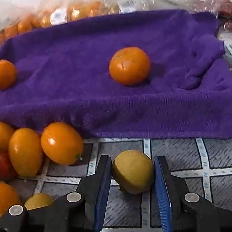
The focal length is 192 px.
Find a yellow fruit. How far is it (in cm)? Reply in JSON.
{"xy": [133, 171], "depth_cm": 11.0}
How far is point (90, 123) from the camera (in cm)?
14.8
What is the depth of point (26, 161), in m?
0.129
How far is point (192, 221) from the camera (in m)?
0.066
